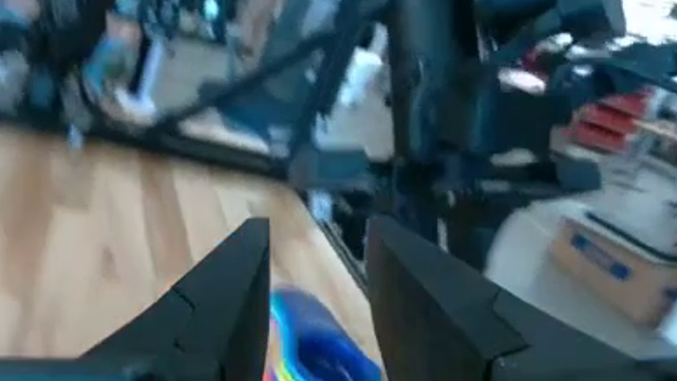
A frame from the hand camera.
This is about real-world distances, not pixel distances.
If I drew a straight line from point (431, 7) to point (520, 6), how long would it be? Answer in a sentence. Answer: Going straight from point (431, 7) to point (520, 6) covers 2.0 inches.
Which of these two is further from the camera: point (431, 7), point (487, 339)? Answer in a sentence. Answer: Ranking point (431, 7) and point (487, 339) by depth, the farther comes out as point (431, 7).
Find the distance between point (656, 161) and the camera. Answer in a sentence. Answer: The range from the camera to point (656, 161) is 159.9 inches.
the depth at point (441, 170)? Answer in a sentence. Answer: From the lens, point (441, 170) is about 13.0 inches away.
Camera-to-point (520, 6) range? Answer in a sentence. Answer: The camera is separated from point (520, 6) by 12.5 inches.
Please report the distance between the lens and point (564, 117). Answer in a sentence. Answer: Point (564, 117) has a depth from the camera of 13.0 inches.
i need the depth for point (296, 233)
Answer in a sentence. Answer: Point (296, 233) has a depth from the camera of 27.2 inches.
